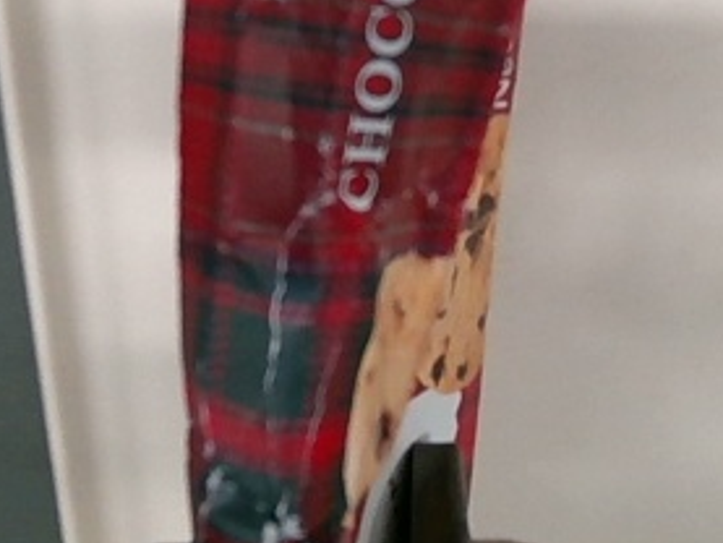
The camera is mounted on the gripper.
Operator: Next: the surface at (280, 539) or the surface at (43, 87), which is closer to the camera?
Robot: The surface at (280, 539)
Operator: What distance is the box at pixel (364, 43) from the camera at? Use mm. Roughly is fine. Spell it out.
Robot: Ninety-two millimetres
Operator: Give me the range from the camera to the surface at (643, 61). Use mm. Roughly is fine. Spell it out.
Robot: Two hundred seventeen millimetres
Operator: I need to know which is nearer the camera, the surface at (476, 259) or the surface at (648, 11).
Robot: The surface at (476, 259)
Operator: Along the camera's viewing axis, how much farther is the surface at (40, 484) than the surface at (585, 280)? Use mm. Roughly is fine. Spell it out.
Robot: Forty-eight millimetres
